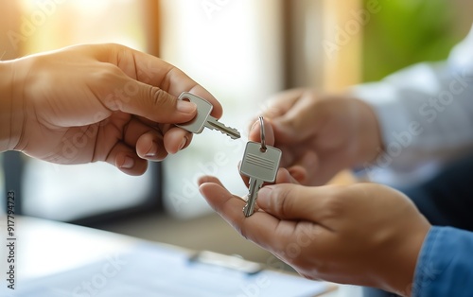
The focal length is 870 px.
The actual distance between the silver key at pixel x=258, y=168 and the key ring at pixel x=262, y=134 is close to 0.037 metres.
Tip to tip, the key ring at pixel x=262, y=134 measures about 0.024 metres.
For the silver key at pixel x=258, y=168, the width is 0.024 metres.
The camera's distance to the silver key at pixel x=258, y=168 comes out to 0.594 metres.
